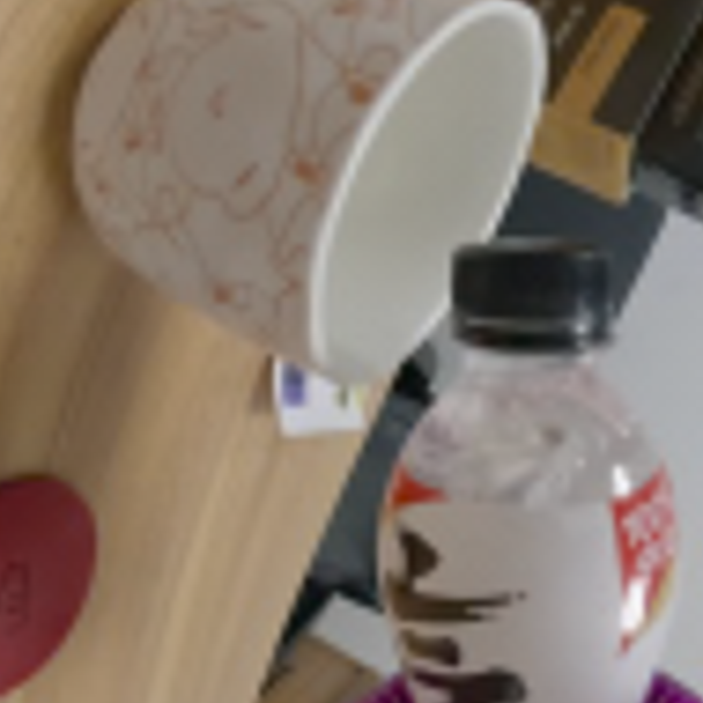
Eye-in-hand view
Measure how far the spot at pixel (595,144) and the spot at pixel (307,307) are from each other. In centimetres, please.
24.1 cm

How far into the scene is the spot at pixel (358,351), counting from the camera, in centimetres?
15.1 cm

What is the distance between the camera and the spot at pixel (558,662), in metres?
0.086 m

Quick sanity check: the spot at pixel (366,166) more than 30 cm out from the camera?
nope

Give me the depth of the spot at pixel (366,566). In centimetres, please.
103.6 cm

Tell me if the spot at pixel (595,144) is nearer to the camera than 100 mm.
nope

